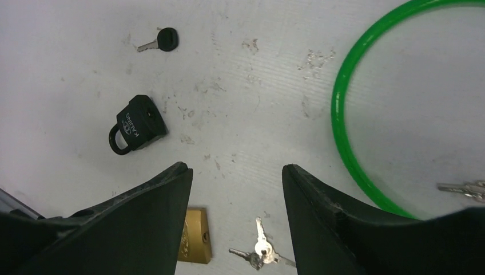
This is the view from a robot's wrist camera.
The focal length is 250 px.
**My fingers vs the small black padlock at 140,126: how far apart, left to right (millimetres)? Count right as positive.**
-117

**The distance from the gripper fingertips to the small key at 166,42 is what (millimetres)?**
217

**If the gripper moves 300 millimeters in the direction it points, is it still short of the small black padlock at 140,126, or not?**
No.

